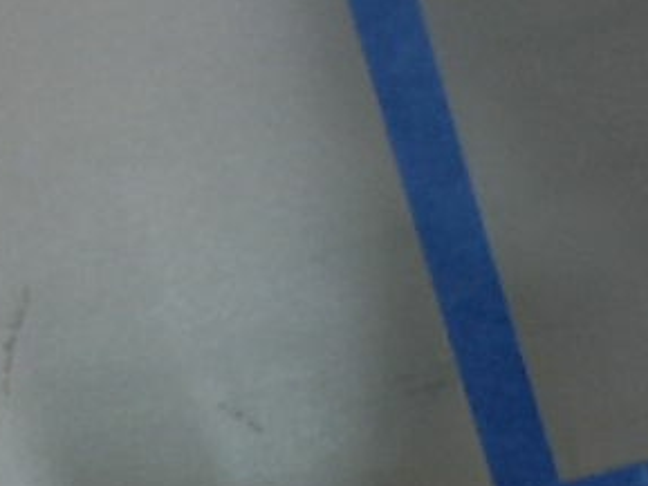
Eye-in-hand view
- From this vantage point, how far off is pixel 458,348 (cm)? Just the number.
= 16.1
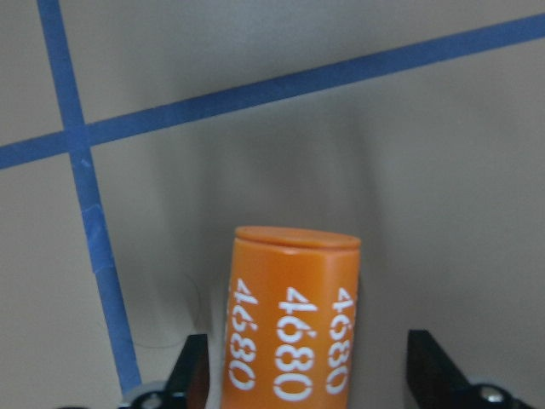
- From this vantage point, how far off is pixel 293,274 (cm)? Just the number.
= 13.1
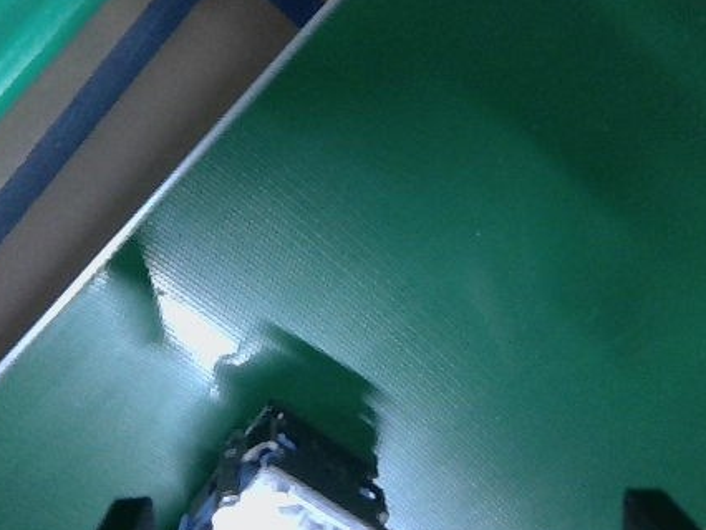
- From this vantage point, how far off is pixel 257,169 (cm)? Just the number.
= 15.9
